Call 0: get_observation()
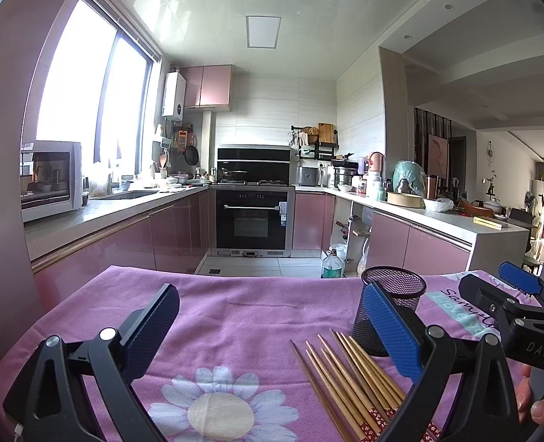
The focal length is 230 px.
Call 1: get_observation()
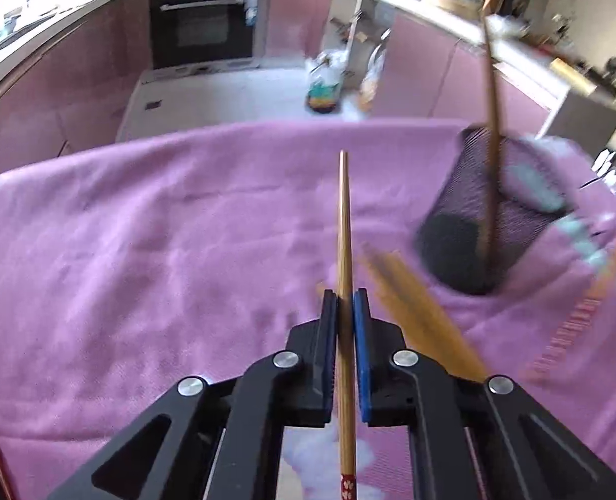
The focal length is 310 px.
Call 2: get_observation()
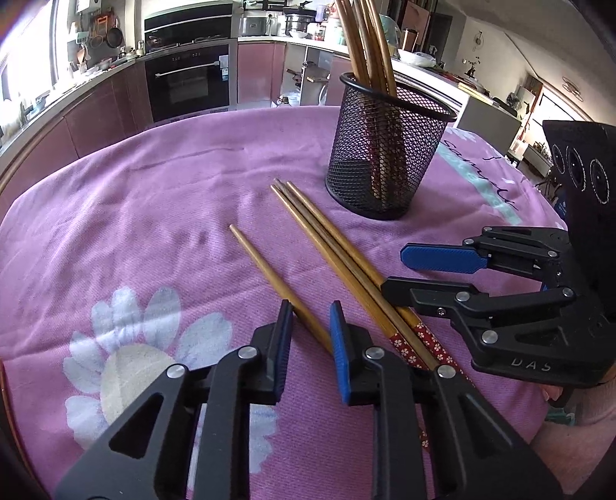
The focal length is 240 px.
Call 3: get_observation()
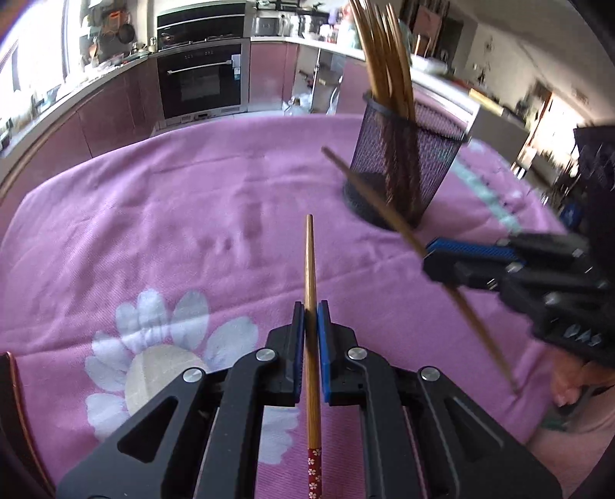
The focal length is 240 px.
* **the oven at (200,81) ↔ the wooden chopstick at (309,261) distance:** 2.28 metres
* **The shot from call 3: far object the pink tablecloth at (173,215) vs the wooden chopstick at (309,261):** the pink tablecloth
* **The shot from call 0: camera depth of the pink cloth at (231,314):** 0.33 metres
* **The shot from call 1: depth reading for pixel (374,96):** 1.33 metres
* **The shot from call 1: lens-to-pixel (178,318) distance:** 0.17 metres
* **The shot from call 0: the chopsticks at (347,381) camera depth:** 0.20 metres
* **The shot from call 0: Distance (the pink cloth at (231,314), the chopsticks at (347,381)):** 0.20 metres
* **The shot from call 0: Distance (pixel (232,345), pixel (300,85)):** 3.17 metres
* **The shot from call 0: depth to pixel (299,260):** 2.48 metres
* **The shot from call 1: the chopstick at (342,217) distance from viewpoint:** 0.15 metres
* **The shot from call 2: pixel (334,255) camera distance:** 0.15 metres
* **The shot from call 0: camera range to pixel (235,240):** 2.50 metres
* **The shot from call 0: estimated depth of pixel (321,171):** 2.60 metres
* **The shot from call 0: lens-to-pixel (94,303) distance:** 0.28 metres
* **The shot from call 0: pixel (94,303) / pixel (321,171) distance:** 2.58 metres
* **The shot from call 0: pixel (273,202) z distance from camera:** 2.43 metres
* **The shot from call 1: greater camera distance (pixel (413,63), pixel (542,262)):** pixel (413,63)
